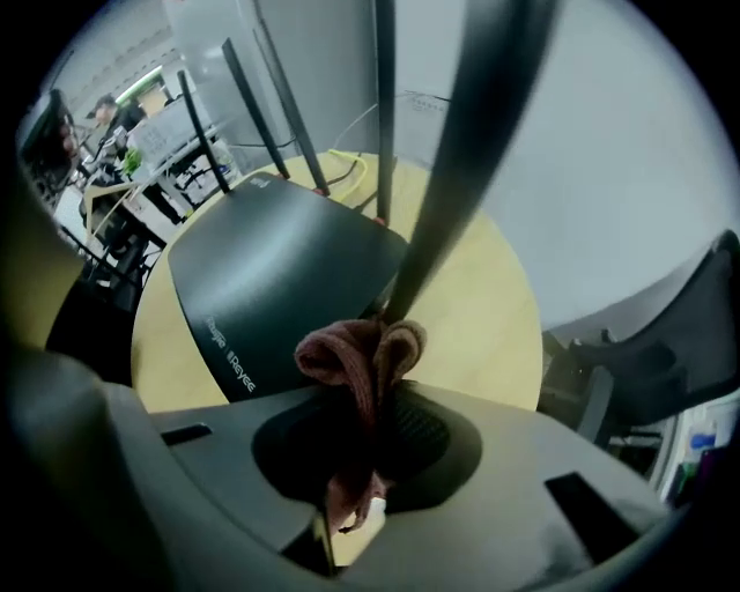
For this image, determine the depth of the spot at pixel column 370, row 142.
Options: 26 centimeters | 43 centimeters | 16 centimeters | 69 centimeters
69 centimeters
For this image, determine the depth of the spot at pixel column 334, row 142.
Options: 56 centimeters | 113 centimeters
56 centimeters
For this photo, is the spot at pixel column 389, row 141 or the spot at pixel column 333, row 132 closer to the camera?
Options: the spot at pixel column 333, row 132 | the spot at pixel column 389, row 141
the spot at pixel column 389, row 141
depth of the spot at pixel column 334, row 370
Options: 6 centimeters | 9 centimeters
9 centimeters
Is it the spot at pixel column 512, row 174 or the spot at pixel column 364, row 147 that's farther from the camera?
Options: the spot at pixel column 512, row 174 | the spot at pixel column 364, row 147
the spot at pixel column 364, row 147
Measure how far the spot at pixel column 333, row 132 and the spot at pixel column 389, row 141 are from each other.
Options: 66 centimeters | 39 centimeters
66 centimeters
